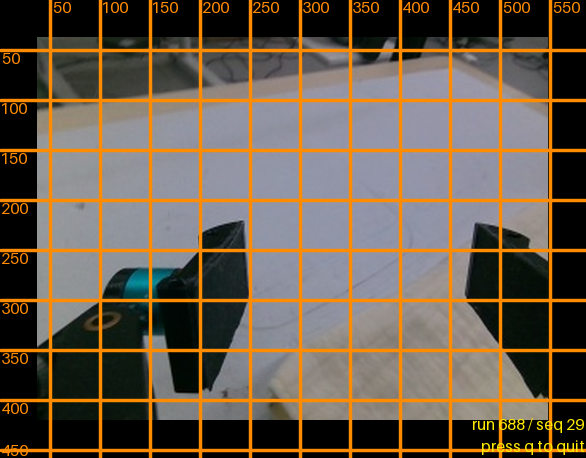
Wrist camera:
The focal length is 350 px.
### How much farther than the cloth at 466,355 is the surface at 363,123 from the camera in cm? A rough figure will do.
17 centimetres

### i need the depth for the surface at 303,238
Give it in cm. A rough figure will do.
23 centimetres

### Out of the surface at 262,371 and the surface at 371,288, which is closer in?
The surface at 262,371

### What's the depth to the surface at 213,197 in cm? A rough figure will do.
25 centimetres

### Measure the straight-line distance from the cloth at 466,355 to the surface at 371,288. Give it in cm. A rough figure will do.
6 centimetres

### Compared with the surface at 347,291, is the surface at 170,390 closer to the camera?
Yes

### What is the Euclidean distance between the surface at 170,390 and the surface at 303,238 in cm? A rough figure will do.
12 centimetres

